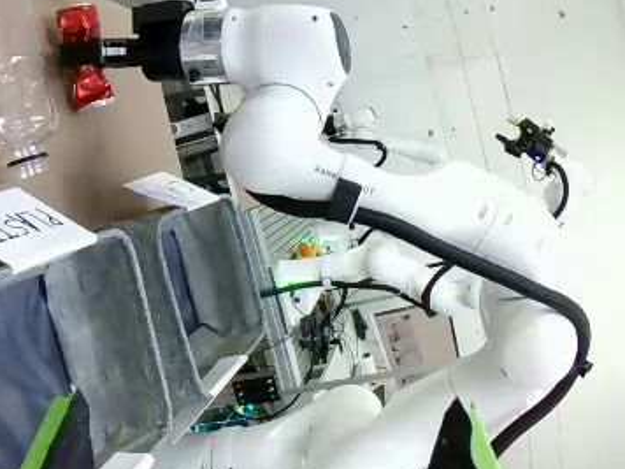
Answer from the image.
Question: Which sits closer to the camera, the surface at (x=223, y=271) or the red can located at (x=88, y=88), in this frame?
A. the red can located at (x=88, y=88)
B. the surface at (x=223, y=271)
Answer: A

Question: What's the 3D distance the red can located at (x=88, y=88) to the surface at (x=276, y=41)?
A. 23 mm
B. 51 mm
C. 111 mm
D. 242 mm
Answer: D

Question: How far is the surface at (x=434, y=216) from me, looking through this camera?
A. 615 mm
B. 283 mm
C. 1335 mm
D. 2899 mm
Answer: A

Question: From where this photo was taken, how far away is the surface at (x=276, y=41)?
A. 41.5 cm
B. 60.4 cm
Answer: B

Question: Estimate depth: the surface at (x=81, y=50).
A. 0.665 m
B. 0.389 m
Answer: A

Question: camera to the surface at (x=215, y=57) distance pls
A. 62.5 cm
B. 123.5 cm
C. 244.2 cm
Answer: A

